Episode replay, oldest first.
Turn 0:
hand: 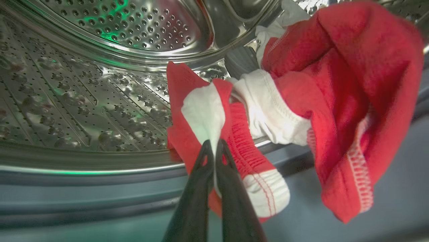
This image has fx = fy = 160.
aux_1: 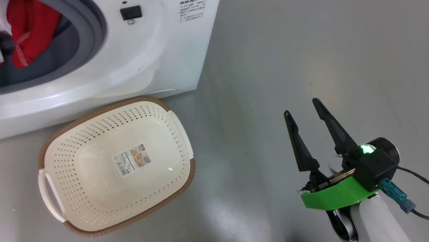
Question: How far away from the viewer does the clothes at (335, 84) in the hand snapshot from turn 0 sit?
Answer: roughly 11 cm

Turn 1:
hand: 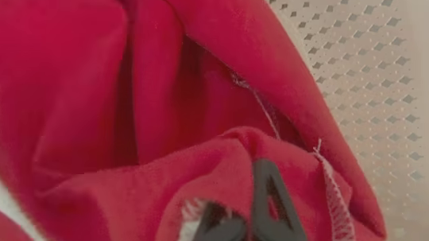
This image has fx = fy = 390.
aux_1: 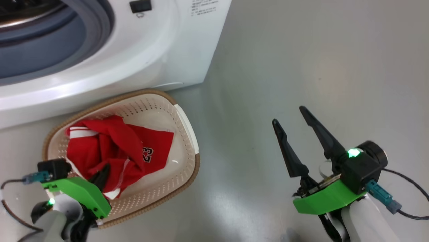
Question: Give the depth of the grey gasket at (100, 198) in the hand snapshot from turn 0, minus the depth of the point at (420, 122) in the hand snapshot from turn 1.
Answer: -12 cm

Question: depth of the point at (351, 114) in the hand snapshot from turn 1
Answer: roughly 26 cm

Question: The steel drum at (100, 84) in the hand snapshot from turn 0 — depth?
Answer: roughly 28 cm

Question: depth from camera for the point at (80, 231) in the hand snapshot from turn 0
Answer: roughly 9 cm

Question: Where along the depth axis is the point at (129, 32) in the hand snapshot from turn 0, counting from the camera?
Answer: roughly 32 cm

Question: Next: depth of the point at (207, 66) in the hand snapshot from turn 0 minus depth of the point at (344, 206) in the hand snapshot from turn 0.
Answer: roughly 29 cm

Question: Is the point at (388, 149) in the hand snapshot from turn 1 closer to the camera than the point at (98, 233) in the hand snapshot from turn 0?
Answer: no

